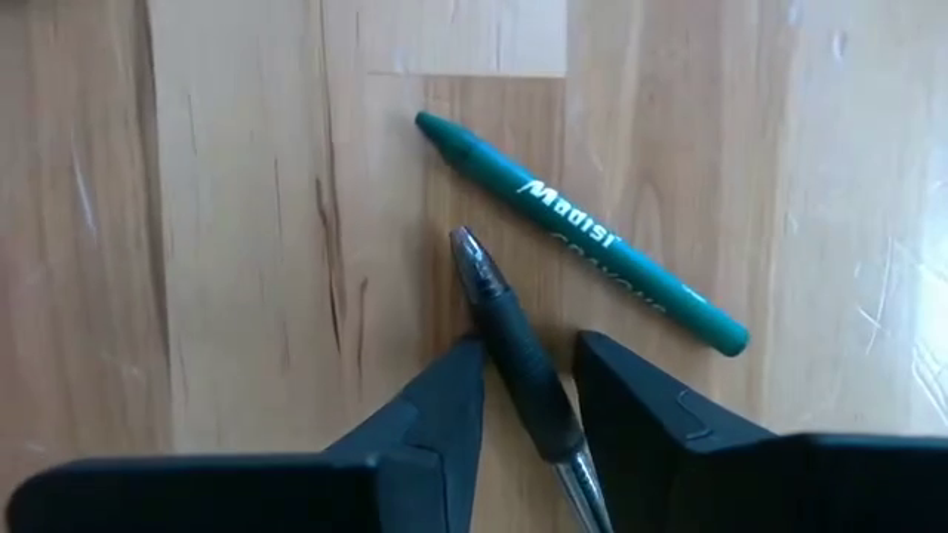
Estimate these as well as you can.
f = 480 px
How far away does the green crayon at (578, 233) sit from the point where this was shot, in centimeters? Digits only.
9.1

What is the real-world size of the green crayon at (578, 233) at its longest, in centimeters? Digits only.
7.8

